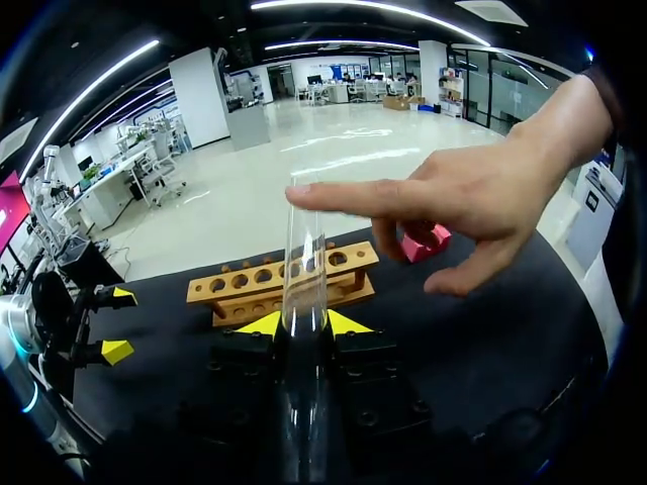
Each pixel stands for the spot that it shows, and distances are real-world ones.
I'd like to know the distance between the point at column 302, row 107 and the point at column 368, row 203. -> approx. 6.388 meters
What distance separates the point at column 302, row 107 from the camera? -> approx. 5.350 meters
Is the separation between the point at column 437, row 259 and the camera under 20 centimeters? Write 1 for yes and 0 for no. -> 0
